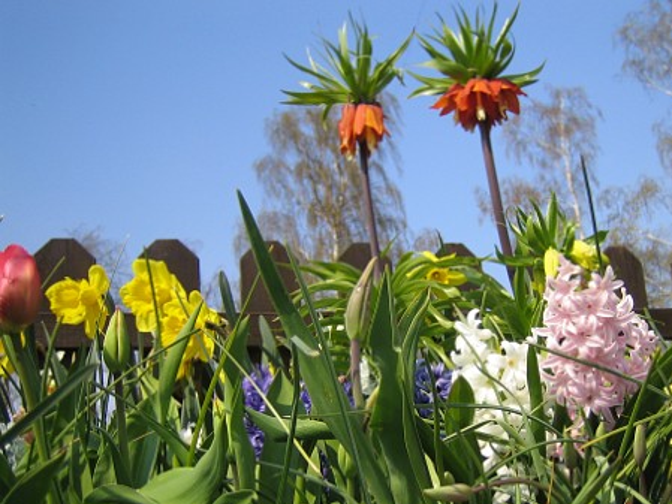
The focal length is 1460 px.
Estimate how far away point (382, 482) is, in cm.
94.5
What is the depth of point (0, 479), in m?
0.903
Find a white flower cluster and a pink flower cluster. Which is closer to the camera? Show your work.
White flower cluster: at (493, 389), depth ~ 118.9 cm
Pink flower cluster: at (591, 343), depth ~ 103.9 cm
Compare the depths: 103.9 < 118.9
Answer: pink flower cluster
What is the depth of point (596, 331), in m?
1.047
